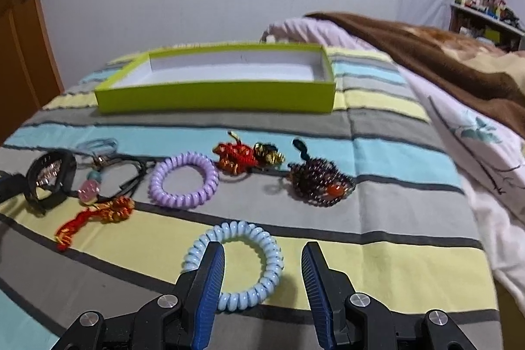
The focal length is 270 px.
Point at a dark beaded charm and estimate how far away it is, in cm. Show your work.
Location: (317, 180)
Opposite edges: (292, 163), (343, 198)
Apparent size = sqrt((343 - 292)^2 + (198 - 163)^2) = 62 px
Physical size: about 4.2 cm
Distance from the camera = focal length * physical size / apparent size = 270 * 4.2 / 62 = 18.3 cm
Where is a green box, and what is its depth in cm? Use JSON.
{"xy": [290, 70], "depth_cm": 34.1}
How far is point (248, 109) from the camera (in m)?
0.26
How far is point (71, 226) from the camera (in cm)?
15.5
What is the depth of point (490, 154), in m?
0.29
